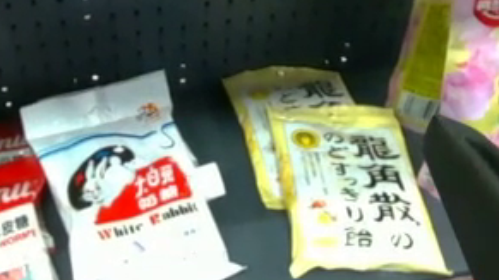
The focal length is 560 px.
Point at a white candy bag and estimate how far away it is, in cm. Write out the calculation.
Position in the image: (148, 251)
Endpoints: (64, 220), (197, 167)
Apparent span = sqrt((197 - 64)^2 + (220 - 167)^2) = 143 px
True span: about 12.6 cm
Depth = focal length * true span / apparent span = 560 * 12.6 / 143 = 49.3 cm
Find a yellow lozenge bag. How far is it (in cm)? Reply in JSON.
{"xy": [362, 225], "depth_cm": 48.6}
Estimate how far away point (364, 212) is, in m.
0.494
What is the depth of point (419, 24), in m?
0.513
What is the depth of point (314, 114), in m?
0.580
